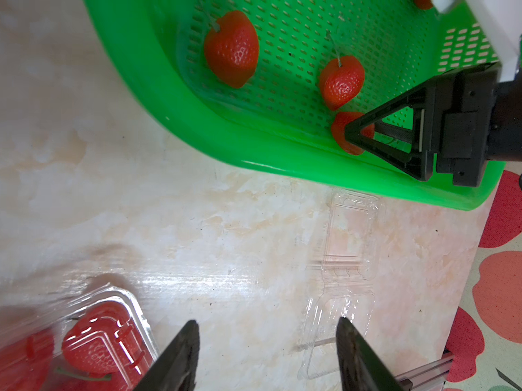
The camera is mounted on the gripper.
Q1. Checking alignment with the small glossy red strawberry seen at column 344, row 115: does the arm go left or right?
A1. The answer is right.

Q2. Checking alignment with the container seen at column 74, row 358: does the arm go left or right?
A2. The answer is left.

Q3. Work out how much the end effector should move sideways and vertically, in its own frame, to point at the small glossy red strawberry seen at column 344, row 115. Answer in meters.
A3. Move 0.080 meters right and 0.056 meters up.

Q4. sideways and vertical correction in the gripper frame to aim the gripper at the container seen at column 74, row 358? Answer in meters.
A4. It's 0.118 meters left and 0.058 meters down.

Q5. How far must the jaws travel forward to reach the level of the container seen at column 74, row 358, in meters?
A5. Approx. 0.023 meters.

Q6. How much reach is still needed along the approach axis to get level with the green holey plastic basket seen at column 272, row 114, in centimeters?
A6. Around 15.5 centimeters forward.

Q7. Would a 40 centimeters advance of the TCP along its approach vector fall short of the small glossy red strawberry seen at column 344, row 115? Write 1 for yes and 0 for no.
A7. 0

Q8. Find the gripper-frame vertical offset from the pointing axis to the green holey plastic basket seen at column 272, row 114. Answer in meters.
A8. Move the gripper 0.060 meters up.

